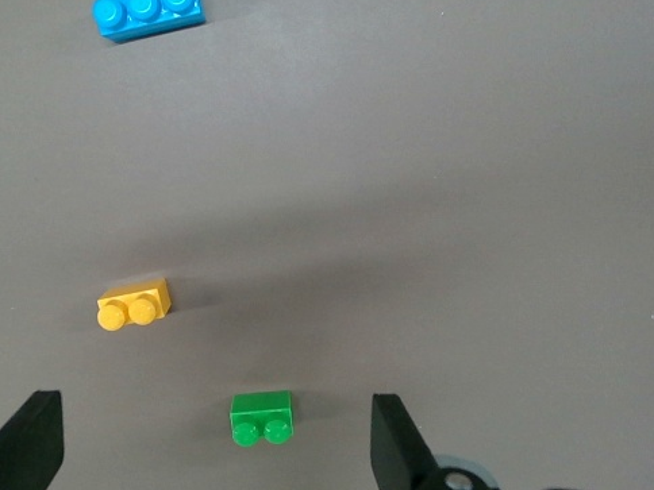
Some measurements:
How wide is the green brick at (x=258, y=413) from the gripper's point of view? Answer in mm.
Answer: approximately 44mm
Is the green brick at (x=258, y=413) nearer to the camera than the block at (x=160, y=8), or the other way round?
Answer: the block
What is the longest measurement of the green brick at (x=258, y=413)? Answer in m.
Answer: approximately 0.062m
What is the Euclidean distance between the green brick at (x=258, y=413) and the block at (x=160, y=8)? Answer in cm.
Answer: approximately 40.5cm
